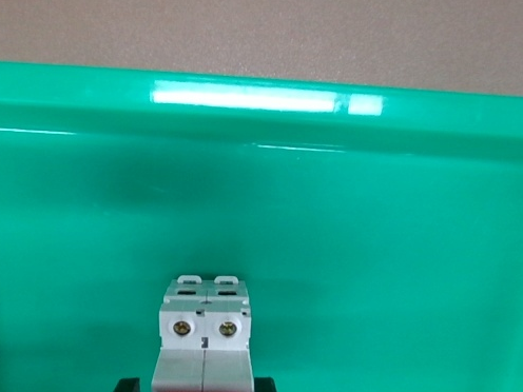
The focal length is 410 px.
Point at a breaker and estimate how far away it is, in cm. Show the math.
Pixel: (202, 380)
Edge pixels: (153, 379), (252, 379)
Size in pixels = 252 − 153 = 99 px
Real size ≈ 3.5 cm
Distance from the camera = focal length × real size / size in pixels = 410 × 3.5 / 99 = 14.5 cm
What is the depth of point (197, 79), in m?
0.144
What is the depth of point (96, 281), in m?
0.200
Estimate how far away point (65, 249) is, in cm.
19.5
